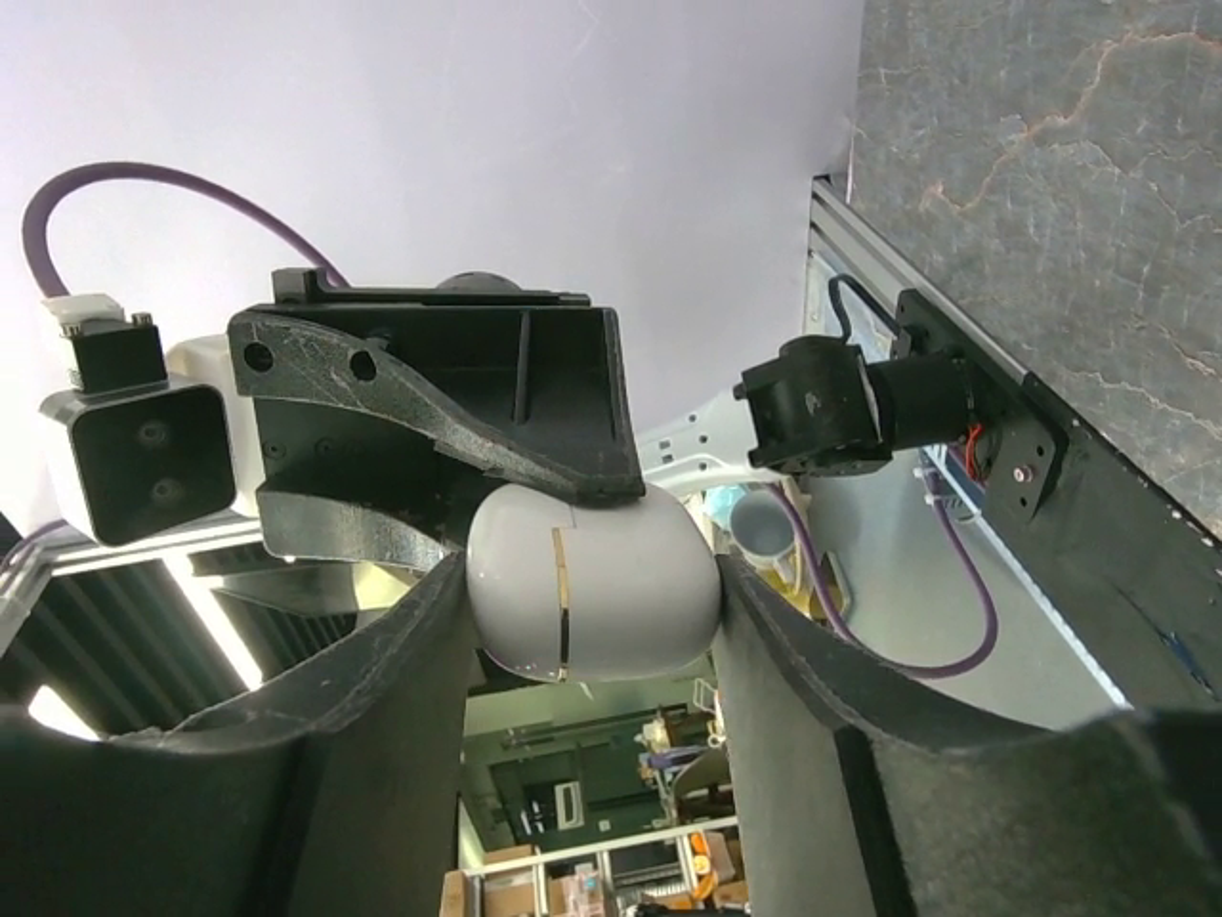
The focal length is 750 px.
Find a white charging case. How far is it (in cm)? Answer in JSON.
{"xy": [583, 593], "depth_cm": 12.6}
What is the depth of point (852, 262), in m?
0.666
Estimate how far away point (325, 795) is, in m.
0.061
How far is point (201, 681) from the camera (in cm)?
312.5
